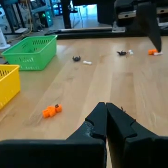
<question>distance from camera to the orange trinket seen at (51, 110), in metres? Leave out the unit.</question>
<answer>0.26</answer>
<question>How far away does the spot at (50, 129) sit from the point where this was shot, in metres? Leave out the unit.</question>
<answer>0.24</answer>
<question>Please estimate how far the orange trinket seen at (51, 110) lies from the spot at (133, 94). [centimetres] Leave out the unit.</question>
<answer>16</answer>
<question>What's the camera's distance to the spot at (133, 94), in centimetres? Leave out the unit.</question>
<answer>29</answer>
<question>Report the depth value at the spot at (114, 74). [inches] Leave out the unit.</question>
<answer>14</answer>
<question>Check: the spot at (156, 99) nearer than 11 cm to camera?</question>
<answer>no</answer>
